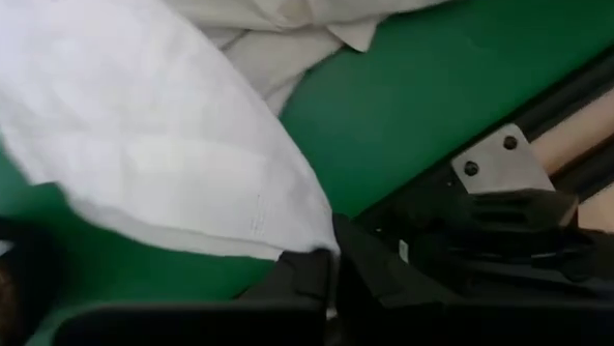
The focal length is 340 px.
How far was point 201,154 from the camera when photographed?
115mm

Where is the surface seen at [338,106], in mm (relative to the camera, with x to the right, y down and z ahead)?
(21, -46, 232)

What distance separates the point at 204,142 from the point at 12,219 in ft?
0.72

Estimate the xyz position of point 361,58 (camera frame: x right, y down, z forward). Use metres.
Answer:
(0.038, -0.078, 0.230)

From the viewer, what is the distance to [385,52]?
230 mm

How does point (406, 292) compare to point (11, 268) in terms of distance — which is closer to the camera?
point (406, 292)

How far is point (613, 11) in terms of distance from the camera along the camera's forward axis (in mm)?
231

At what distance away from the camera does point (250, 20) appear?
20.6 centimetres

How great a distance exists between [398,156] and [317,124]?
0.06 metres

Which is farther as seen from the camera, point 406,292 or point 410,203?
point 410,203

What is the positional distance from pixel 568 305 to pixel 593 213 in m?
0.27

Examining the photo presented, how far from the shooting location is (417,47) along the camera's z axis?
230mm

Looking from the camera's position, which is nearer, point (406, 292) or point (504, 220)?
point (406, 292)

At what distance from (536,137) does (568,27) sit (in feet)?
0.27

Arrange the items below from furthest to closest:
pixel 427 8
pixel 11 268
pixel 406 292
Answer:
1. pixel 427 8
2. pixel 11 268
3. pixel 406 292

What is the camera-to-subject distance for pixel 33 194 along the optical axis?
9.21 inches

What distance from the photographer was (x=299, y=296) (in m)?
0.06

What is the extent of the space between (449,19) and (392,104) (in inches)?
2.72

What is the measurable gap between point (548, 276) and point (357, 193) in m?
0.15

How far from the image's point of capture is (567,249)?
0.10 metres

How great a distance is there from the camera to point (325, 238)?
83mm

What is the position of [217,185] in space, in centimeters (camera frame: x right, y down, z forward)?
(-3.0, 0.4, 11.0)

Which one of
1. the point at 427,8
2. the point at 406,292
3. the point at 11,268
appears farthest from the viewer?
the point at 427,8
